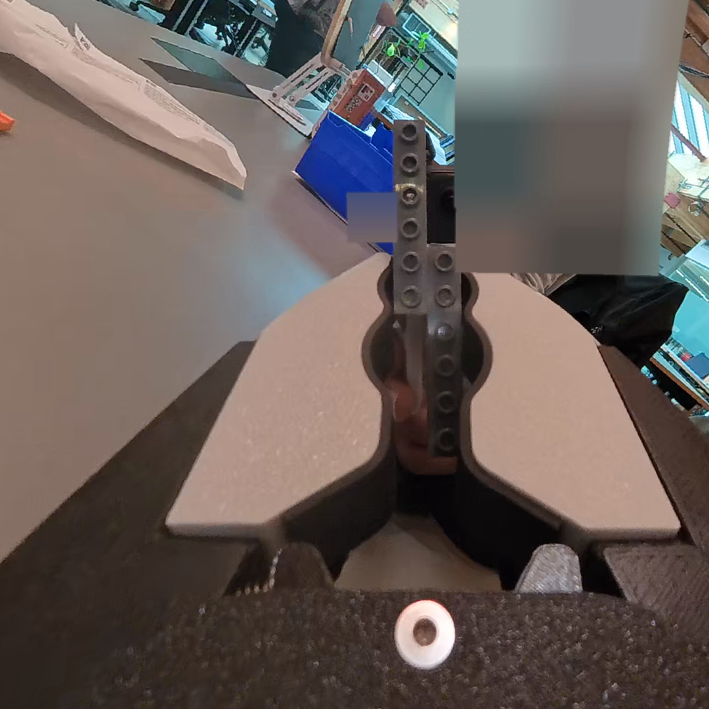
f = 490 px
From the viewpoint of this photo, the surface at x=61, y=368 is 23 cm away.
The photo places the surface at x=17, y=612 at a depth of 6 cm.
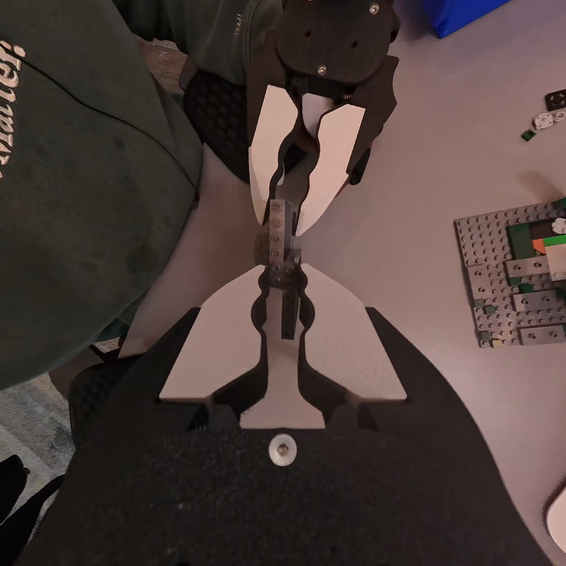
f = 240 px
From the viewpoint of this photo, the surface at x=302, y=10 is 15 cm away.
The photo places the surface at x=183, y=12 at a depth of 25 cm.
